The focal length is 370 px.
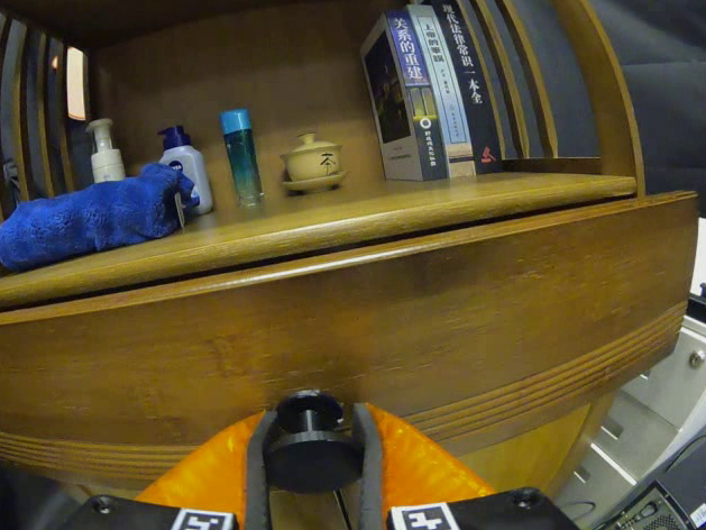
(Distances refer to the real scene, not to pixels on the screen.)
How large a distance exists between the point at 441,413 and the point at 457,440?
0.084ft

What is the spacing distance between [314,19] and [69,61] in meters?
0.404

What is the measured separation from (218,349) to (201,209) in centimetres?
37.4

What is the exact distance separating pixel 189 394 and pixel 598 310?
0.206m

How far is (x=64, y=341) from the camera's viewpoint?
0.119 meters

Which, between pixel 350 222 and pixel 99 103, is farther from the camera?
pixel 99 103

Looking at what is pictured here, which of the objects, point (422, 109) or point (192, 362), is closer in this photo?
point (192, 362)

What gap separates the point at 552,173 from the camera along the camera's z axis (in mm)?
320

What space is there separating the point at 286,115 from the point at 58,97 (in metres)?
0.344

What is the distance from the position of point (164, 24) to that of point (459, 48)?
0.458 metres

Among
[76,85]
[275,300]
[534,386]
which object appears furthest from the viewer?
[76,85]

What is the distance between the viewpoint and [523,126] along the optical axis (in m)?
0.347

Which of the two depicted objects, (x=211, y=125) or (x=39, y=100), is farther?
(x=211, y=125)

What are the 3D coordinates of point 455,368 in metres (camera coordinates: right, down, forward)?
(0.046, 0.052, 0.153)

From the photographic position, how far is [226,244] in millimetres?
182

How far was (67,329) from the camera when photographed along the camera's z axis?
11.8 centimetres

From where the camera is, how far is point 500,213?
0.204 metres

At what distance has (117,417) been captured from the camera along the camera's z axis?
0.132 metres

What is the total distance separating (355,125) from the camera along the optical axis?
0.532 m

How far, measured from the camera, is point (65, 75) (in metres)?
0.323

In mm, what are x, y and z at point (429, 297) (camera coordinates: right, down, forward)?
(30, 14, 142)

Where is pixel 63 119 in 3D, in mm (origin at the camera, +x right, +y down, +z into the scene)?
(-375, -225, 333)

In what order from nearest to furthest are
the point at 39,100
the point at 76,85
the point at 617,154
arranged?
the point at 617,154 < the point at 39,100 < the point at 76,85
